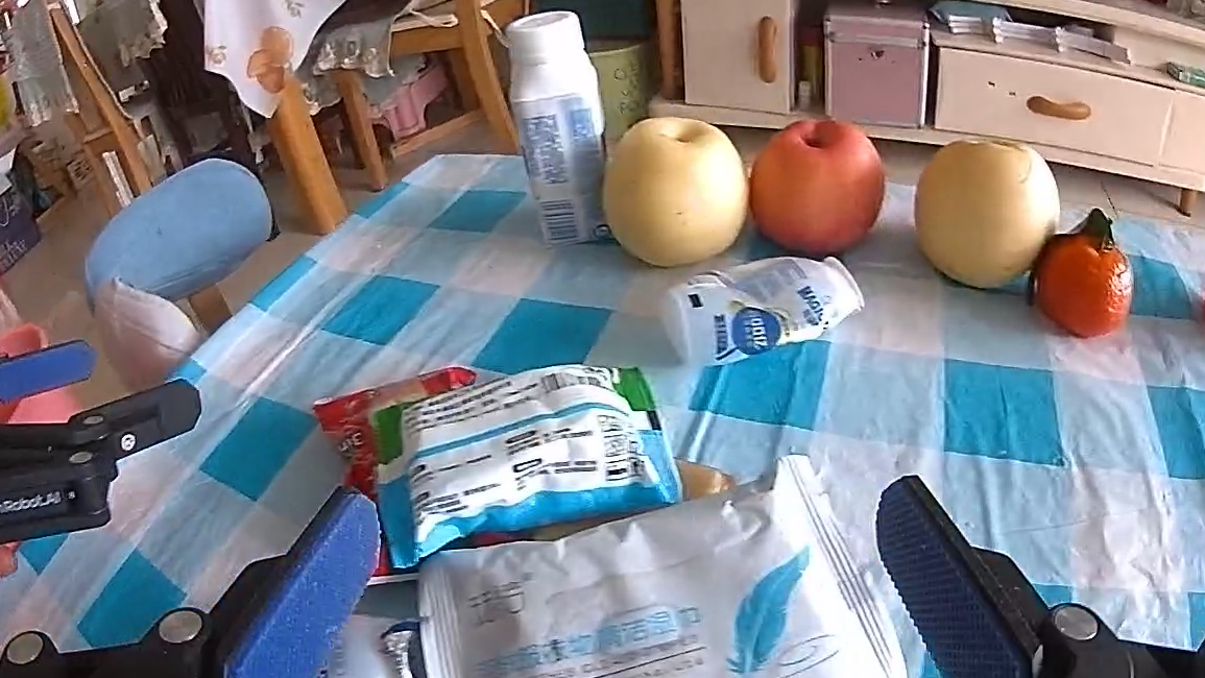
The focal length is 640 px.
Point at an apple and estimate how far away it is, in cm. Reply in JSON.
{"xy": [818, 183], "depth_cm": 30.9}
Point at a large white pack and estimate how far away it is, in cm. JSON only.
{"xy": [666, 643], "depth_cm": 16.4}
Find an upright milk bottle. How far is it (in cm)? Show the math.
Location: (556, 131)
Edge pixels: (518, 135), (605, 121)
Size in pixels = √((605 - 518)² + (135 - 121)²) = 88 px
Real size ≈ 4.8 cm
Distance = focal length × real size / size in pixels = 640 × 4.8 / 88 = 34.9 cm
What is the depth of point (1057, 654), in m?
0.059
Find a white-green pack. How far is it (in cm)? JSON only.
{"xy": [530, 454], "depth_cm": 20.3}
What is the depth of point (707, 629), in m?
0.166
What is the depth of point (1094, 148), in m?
1.050
